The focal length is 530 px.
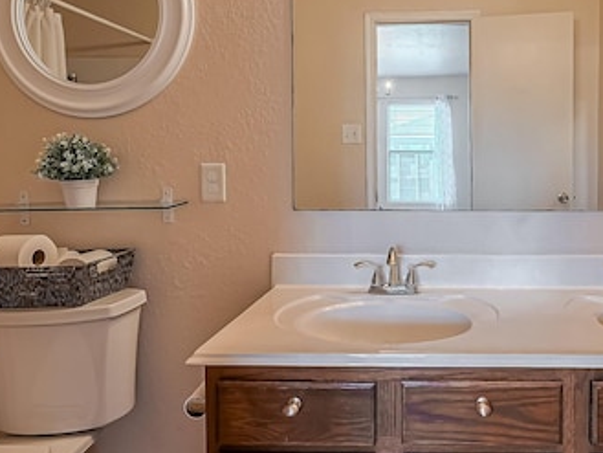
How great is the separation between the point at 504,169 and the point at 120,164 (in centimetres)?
122

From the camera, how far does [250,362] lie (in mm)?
1205

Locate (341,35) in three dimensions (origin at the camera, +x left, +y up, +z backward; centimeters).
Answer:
(-13, 60, -163)

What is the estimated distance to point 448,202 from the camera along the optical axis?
161cm

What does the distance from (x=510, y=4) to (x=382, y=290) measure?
0.97 metres

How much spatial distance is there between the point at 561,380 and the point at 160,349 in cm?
128

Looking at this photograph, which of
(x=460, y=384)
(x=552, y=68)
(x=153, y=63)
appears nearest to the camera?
(x=460, y=384)

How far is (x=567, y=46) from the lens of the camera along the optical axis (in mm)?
1463

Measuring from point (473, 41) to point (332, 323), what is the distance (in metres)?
0.95

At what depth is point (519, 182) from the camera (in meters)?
1.54

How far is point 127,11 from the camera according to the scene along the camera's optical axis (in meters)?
1.77

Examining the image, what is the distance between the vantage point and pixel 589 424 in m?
1.05

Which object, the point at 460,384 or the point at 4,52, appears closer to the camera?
the point at 460,384

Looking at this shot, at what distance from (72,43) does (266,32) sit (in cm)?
62

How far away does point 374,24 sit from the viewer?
1.60m

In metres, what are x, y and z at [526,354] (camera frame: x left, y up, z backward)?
(-0.47, -0.27, -1.06)

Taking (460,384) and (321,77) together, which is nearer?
(460,384)

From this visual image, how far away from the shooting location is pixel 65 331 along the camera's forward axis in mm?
1691

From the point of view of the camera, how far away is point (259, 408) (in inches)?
47.6

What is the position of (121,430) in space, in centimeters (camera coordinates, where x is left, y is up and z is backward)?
(55, -64, -194)

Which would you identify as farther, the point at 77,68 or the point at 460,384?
the point at 77,68

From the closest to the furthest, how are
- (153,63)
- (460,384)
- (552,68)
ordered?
(460,384)
(552,68)
(153,63)

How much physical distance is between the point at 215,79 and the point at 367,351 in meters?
1.01
